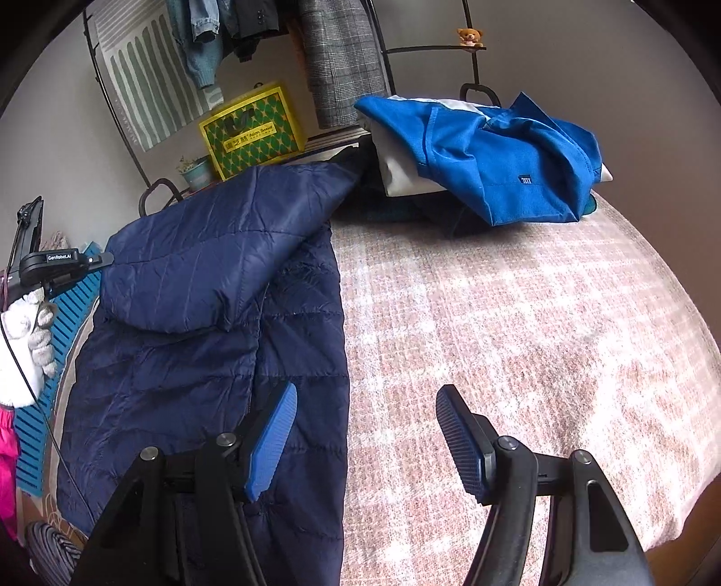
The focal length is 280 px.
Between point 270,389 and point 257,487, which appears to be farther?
point 270,389

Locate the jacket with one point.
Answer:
[207,315]

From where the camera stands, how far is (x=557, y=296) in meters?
0.21

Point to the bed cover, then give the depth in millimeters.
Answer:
(517, 325), 200 millimeters

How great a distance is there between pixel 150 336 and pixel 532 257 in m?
0.43

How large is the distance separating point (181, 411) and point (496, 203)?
0.32 metres

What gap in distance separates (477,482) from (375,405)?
0.406 feet

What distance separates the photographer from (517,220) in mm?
206

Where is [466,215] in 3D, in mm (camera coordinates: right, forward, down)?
(101, 249, -97)

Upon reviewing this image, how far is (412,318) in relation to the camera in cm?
22.4

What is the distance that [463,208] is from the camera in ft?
0.81

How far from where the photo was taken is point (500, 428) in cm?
15.5

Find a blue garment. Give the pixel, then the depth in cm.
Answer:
[495, 166], 21.4 cm

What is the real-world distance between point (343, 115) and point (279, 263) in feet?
2.22

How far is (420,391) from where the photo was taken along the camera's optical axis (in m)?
0.18

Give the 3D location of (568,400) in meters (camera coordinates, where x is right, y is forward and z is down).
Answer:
(0.145, 0.150, 0.062)

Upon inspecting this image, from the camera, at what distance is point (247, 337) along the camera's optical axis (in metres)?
0.22

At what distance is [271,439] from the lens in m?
0.08

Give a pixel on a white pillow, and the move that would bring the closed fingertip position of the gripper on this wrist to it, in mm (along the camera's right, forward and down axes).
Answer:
[397, 166], offset (30, 100, -171)

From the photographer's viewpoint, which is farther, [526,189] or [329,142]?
[329,142]
